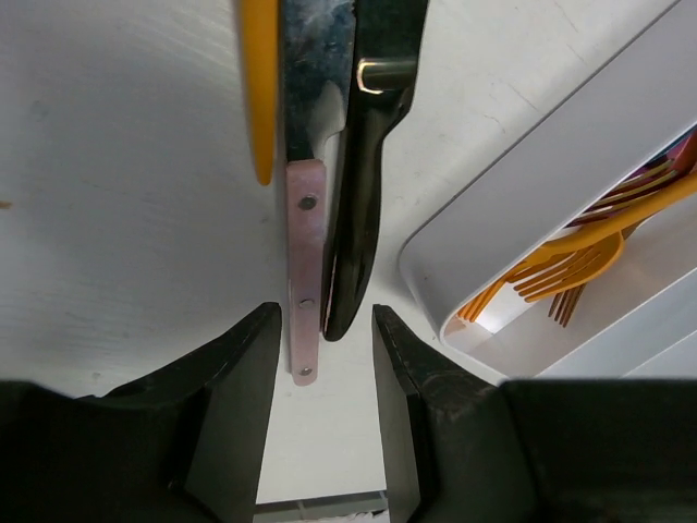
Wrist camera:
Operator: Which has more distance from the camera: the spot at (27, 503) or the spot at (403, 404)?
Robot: I'd go with the spot at (403, 404).
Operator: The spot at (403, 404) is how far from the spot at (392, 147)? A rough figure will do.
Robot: Straight line: 9 cm.
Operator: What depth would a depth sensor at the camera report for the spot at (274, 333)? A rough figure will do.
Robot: Looks like 14 cm.
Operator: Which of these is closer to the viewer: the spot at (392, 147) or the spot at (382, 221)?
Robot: That would be the spot at (392, 147).
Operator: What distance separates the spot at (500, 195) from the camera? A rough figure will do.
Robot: The camera is 15 cm from the spot at (500, 195).
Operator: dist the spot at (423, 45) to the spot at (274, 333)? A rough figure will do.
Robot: Straight line: 9 cm.
